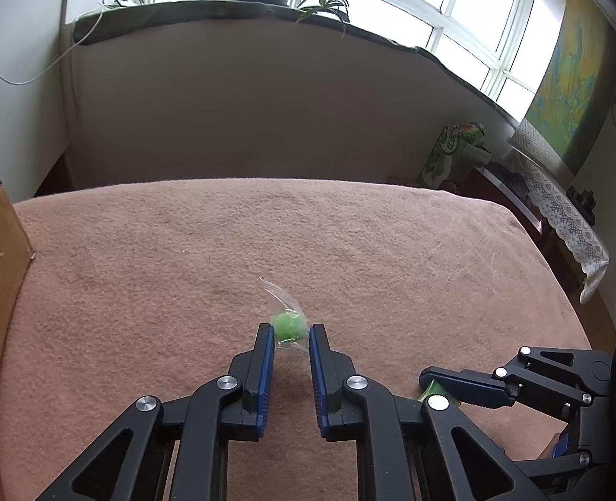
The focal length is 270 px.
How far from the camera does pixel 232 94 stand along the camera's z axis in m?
0.511

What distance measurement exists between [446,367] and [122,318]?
7.90 inches

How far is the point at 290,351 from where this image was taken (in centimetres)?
12.9

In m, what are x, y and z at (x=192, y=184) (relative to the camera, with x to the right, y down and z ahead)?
(-0.095, -0.055, 0.201)

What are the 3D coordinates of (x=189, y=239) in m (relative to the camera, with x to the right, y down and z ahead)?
(-0.078, -0.008, 0.163)

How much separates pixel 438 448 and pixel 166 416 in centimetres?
8.0

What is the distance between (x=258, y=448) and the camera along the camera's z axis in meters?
0.094

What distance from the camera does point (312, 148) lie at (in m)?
0.696

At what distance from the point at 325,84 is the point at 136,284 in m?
0.622

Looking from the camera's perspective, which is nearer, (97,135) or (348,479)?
(348,479)

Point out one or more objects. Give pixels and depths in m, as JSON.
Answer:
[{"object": "green packet", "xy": [430, 389], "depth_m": 0.123}, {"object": "small green candy", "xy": [289, 325], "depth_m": 0.127}, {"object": "salmon-pink blanket", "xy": [340, 243], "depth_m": 0.197}]

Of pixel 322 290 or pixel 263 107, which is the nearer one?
pixel 322 290

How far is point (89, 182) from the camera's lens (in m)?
0.519

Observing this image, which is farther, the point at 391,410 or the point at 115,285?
the point at 115,285

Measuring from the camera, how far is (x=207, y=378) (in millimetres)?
110

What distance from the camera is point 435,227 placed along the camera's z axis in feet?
0.831

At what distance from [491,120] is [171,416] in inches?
47.25

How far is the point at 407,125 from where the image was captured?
725mm
